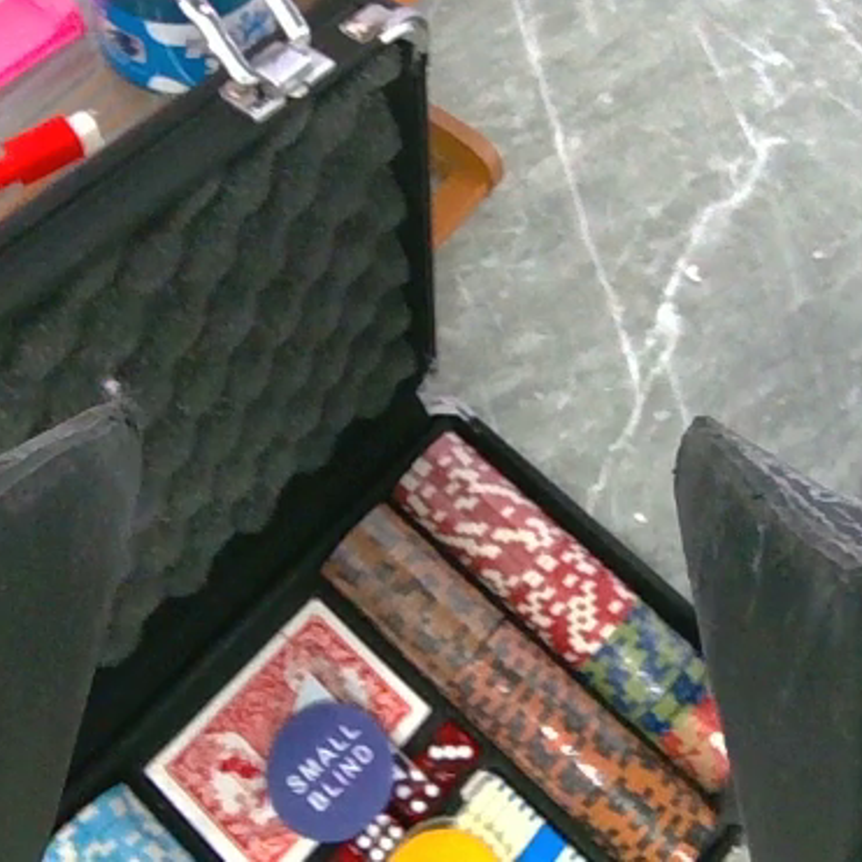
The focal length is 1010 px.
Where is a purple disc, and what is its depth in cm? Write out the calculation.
Location: (333, 770)
Edges: (268, 772), (393, 772)
Span in the image = 393 - 268 = 125 px
Physical span ≈ 4.6 cm
Depth = focal length · physical span / span in the image = 1010 · 4.6 / 125 = 37.2 cm
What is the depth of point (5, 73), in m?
0.344
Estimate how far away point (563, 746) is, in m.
0.378
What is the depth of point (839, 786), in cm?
8.7
